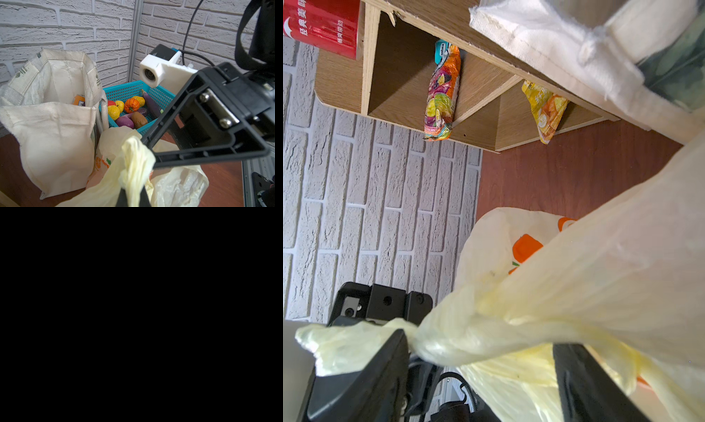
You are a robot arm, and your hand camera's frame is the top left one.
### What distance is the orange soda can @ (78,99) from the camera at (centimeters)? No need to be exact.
About 42 cm from the camera.

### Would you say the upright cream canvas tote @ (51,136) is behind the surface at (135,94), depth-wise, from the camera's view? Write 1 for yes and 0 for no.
0

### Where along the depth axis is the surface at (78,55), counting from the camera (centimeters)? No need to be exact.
It's about 38 cm away.

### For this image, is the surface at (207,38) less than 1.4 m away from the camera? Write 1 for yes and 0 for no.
1

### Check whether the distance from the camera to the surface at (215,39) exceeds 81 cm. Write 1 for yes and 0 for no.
0

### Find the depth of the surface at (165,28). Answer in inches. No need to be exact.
Approximately 25 in.

